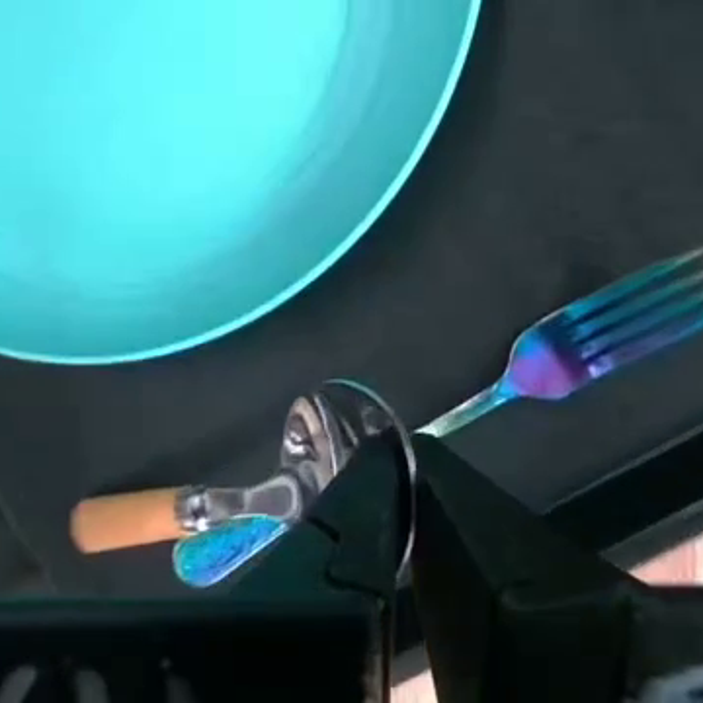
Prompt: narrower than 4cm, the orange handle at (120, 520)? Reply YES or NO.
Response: YES.

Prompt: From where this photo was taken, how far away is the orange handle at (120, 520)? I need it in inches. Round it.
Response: The orange handle at (120, 520) sits 9in from the camera.

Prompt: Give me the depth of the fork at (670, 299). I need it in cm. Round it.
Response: From the lens, the fork at (670, 299) is about 20cm away.

